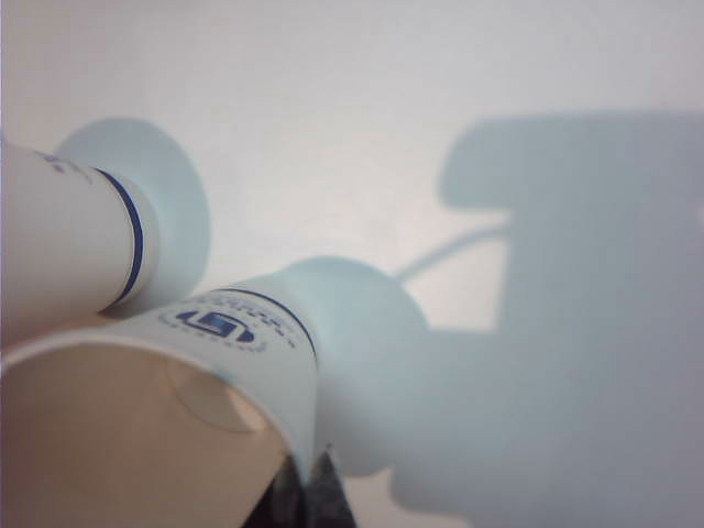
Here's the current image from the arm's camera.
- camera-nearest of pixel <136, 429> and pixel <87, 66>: pixel <136, 429>
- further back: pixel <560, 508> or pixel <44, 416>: pixel <560, 508>
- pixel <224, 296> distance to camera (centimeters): 15.3
